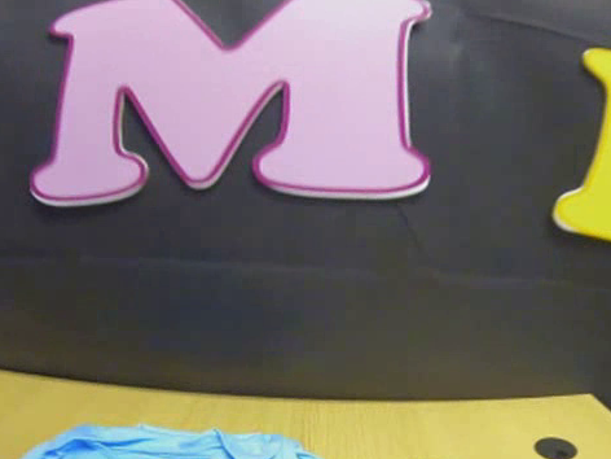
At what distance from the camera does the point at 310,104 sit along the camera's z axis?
337 millimetres

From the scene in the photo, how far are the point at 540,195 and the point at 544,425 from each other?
368 millimetres

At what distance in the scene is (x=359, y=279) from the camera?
1.324ft

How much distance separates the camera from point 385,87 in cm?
32.8

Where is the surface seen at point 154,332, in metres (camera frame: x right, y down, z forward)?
(-0.183, 0.132, 0.434)

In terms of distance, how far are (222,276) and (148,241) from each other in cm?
9.1

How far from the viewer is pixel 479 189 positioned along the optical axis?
0.369 m

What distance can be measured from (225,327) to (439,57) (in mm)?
403

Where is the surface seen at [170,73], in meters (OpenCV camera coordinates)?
(-0.122, -0.178, 0.321)

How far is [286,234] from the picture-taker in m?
0.386

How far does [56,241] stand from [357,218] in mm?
337

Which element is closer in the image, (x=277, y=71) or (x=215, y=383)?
(x=277, y=71)

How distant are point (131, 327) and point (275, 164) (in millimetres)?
279

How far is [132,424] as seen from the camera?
1.345 feet

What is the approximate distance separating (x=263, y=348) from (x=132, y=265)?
0.188m

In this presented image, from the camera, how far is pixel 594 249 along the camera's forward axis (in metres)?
0.386

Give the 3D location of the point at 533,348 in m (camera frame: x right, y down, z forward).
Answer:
(0.309, 0.158, 0.436)

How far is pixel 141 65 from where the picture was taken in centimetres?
31.6

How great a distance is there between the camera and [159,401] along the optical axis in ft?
1.550

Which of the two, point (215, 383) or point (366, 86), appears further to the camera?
point (215, 383)
